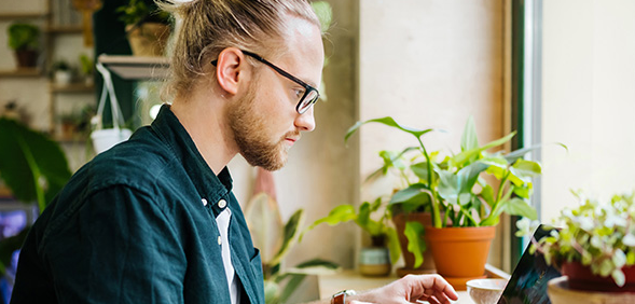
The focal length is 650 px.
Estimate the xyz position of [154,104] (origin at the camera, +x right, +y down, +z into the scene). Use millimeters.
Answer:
(-624, -184, 2485)

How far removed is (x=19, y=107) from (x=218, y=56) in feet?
17.7

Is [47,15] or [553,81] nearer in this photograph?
[553,81]

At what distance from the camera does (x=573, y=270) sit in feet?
2.43

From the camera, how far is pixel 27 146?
2.58m

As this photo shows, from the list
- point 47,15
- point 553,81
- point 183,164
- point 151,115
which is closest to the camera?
point 183,164

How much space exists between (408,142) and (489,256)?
47 cm

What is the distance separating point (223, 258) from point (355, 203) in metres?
1.30

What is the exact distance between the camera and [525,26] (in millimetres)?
2085

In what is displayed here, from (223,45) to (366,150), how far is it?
44.8 inches

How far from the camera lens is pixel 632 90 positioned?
60.7 inches

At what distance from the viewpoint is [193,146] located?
3.71ft

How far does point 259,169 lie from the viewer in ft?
8.40

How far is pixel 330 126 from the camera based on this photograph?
2590 millimetres

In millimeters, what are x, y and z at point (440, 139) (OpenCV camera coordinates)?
(415, -42, 2236)

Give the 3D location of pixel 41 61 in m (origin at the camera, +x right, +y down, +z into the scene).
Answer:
(-2.53, -0.83, 5.91)

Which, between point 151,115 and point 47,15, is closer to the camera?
point 151,115

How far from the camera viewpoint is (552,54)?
77.9 inches

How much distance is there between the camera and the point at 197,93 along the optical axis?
118 centimetres

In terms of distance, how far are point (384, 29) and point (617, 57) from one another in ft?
2.71

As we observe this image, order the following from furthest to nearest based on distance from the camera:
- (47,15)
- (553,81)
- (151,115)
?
(47,15) → (151,115) → (553,81)

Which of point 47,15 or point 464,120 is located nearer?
point 464,120

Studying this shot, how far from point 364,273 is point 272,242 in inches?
17.3
